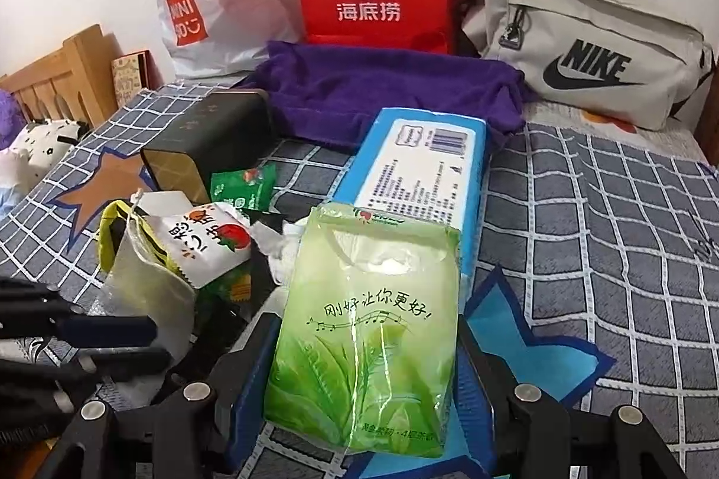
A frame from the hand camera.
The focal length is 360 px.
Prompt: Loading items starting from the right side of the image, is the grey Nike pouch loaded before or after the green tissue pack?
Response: before

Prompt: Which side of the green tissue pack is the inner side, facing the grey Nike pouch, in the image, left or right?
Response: right

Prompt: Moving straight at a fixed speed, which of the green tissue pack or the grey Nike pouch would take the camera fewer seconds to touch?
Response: the green tissue pack

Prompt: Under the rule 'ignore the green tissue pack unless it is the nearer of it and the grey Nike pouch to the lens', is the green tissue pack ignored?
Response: no

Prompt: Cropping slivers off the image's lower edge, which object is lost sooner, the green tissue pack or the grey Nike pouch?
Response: the green tissue pack

